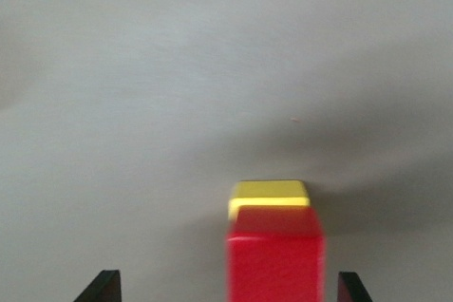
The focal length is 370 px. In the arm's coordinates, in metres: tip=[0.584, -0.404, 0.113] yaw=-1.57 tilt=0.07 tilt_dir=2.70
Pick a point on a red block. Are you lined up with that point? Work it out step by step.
Red block: pixel (274, 241)
Going straight down, the gripper lands at: (234, 259)
Error right in the image ~ 0.021 m
Error up in the image ~ 0.010 m
Image right, in the arm's axes = (cos(yaw), sin(yaw)) = (cos(-1.57), sin(-1.57)) = (0.001, -1.000)
Image up, in the arm's axes = (-sin(yaw), cos(yaw)) = (1.000, 0.001)
Move = error right * image right + error up * image up = 0.021 * (0.001, -1.000) + 0.010 * (1.000, 0.001) = (0.010, -0.021) m
Target = tip + move = (0.584, -0.404) + (0.010, -0.021) = (0.594, -0.425) m
Distance to move = sqrt(0.010**2 + (-0.021)**2) = 0.023 m
Lined up (within 0.02 m)? 0.023 >= 0.02, so no
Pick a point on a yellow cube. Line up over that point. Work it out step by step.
Yellow cube: pixel (279, 193)
Going straight down, the gripper lands at: (234, 259)
Error right in the image ~ 0.026 m
Error up in the image ~ 0.012 m
Image right, in the arm's axes = (cos(yaw), sin(yaw)) = (cos(-1.57), sin(-1.57)) = (0.001, -1.000)
Image up, in the arm's axes = (-sin(yaw), cos(yaw)) = (1.000, 0.001)
Move = error right * image right + error up * image up = 0.026 * (0.001, -1.000) + 0.012 * (1.000, 0.001) = (0.012, -0.026) m
Target = tip + move = (0.584, -0.404) + (0.012, -0.026) = (0.596, -0.430) m
Distance to move = sqrt(0.012**2 + (-0.026)**2) = 0.029 m
Lined up already (within 0.02 m)? 0.029 >= 0.02, so no
